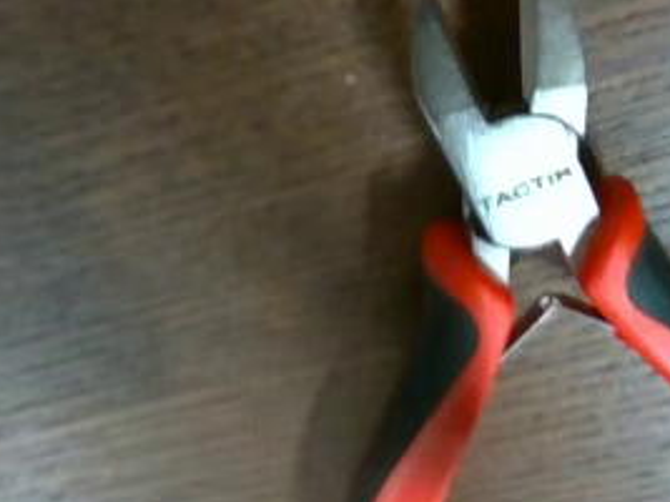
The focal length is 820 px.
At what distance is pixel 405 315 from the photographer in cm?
10.6

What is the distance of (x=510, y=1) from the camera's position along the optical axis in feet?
0.283

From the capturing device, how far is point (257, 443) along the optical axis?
118 millimetres

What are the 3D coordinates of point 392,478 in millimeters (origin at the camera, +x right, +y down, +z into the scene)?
(8, 30, 107)

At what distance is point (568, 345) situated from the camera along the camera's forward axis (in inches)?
4.24

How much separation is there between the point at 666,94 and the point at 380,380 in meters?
0.052

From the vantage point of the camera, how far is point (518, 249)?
0.299 ft

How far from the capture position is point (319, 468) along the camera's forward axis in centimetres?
12.0

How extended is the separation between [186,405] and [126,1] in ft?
0.181

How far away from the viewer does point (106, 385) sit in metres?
0.115

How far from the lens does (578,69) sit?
0.082 metres

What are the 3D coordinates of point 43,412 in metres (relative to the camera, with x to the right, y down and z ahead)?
(-0.041, 0.023, 0.117)

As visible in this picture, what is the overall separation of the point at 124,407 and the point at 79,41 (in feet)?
0.169

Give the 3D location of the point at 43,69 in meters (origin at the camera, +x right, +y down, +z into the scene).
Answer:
(-0.032, -0.020, 0.093)

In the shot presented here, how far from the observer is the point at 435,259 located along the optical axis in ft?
0.305

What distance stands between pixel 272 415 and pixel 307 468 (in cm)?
1.1

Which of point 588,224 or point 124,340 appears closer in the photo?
point 588,224

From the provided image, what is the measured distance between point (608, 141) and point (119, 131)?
57 mm

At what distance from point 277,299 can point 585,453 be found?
51mm
